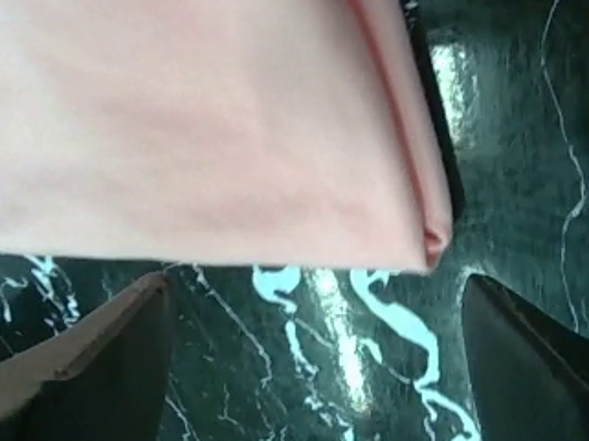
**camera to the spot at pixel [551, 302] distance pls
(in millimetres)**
187 millimetres.

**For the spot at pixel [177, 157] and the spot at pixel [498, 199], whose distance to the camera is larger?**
The spot at pixel [177, 157].

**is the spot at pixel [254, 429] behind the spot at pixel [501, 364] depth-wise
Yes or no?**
Yes.

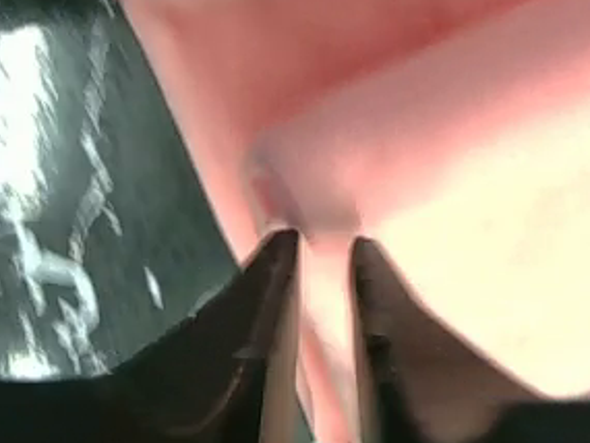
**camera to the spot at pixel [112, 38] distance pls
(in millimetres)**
185 millimetres.

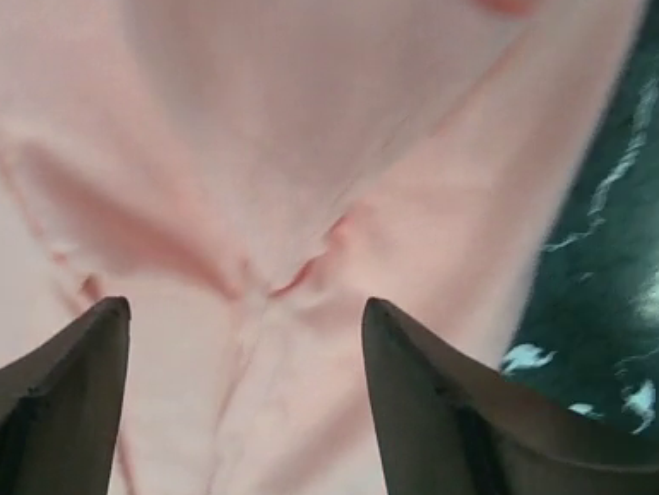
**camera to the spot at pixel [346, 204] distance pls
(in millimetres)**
204 millimetres.

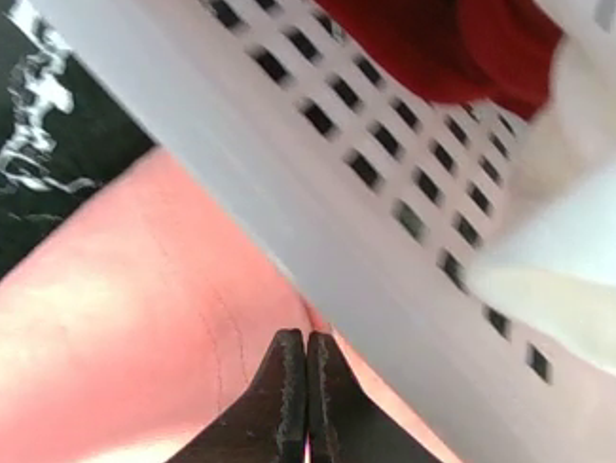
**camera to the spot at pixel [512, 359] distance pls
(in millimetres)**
113 millimetres.

